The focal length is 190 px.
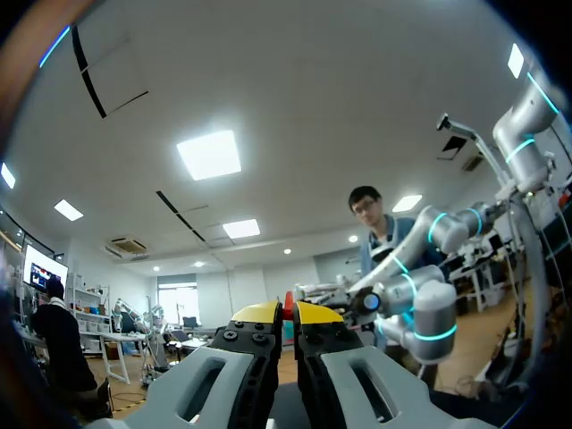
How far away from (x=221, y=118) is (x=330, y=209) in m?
2.522

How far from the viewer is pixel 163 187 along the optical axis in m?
1.954

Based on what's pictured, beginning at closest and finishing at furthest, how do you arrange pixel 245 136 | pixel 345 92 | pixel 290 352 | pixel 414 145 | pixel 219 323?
pixel 345 92 → pixel 245 136 → pixel 414 145 → pixel 290 352 → pixel 219 323

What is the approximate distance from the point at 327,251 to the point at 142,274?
230.74 inches

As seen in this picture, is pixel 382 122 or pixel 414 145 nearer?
pixel 382 122

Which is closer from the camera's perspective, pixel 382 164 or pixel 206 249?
pixel 382 164

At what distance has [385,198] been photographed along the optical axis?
11.417 ft

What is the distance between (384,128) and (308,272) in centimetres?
431.3

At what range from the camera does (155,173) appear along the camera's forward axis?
68.03 inches

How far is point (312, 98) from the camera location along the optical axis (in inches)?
56.96

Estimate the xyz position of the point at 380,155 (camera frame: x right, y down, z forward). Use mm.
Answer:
(1245, -898, 2301)

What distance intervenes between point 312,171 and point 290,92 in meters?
1.162

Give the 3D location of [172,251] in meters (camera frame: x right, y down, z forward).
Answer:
(-2.669, 0.694, 3.649)

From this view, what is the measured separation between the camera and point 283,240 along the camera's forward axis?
410.4 cm

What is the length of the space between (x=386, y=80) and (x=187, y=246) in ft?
14.123

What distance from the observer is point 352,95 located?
4.711 feet

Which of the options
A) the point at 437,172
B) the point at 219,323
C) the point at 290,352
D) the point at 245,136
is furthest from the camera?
the point at 219,323

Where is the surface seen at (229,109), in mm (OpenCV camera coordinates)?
(-530, -971, 1383)

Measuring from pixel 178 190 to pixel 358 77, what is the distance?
93.87 inches

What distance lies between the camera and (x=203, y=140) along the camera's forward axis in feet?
5.064

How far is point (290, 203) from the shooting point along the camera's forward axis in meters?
2.988

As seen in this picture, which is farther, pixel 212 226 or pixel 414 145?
pixel 212 226

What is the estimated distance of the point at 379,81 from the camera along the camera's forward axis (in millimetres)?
1277
